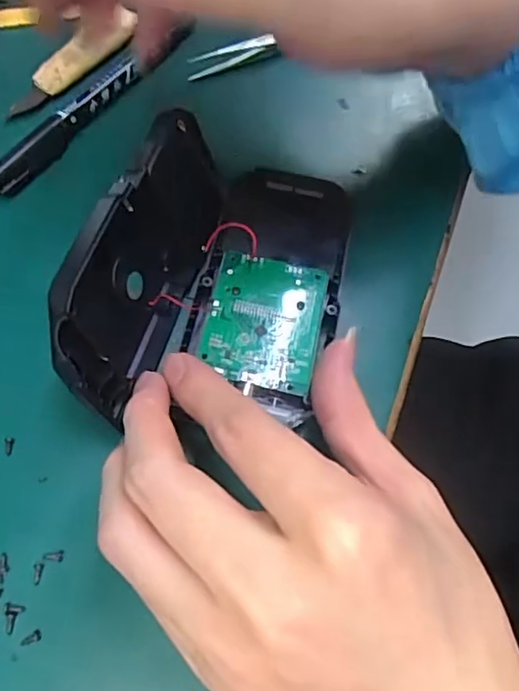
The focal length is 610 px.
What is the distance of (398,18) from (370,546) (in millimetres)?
161

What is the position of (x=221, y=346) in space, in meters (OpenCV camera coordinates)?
(-0.015, 0.001, 0.233)

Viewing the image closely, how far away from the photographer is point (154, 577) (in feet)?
0.539

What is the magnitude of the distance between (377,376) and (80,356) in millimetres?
116

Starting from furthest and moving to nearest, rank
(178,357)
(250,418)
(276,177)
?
(276,177) → (178,357) → (250,418)

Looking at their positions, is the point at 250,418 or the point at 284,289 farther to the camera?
the point at 284,289

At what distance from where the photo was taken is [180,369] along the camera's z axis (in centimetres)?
20.9

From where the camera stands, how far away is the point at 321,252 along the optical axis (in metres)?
0.266

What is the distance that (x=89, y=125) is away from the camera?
10.81 inches

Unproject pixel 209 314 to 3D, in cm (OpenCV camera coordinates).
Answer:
(-2.0, -1.2, 23.8)

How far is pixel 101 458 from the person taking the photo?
219mm

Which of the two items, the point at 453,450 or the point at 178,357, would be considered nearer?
the point at 178,357

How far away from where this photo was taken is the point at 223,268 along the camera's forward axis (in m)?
0.246

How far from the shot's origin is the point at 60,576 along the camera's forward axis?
20.1 centimetres

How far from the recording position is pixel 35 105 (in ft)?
0.906

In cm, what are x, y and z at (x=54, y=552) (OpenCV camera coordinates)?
(-7.2, 7.2, 20.4)

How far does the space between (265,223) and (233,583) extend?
0.158 metres

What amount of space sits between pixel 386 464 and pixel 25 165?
0.194m

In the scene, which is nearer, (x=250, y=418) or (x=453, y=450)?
(x=250, y=418)

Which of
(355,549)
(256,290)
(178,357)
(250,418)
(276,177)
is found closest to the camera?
(355,549)

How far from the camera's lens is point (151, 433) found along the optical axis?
7.14 inches

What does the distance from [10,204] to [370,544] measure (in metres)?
0.204

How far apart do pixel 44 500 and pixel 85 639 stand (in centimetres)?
4.9
